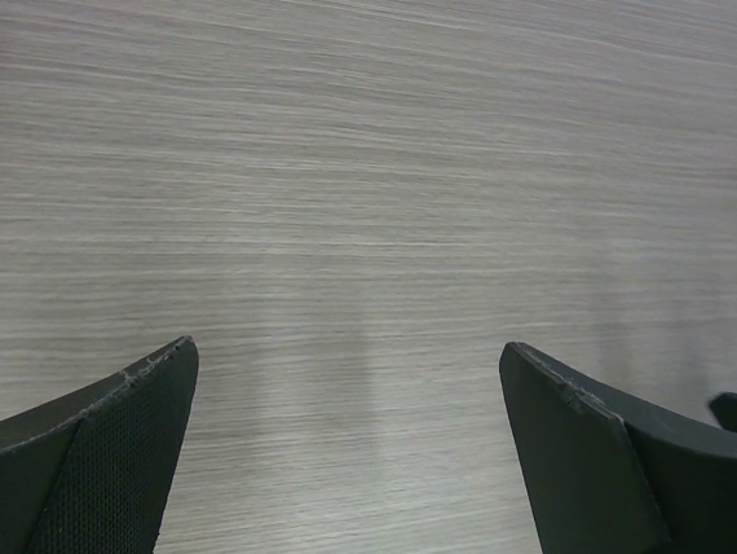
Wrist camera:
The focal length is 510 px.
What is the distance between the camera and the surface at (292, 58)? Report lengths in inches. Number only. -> 12.3
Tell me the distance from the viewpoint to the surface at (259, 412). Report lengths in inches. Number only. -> 10.1
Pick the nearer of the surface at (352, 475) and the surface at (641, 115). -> surface at (352, 475)
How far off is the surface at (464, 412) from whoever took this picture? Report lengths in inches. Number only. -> 11.4
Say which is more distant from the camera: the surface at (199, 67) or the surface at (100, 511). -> surface at (199, 67)
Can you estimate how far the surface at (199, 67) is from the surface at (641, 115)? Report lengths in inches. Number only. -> 12.6
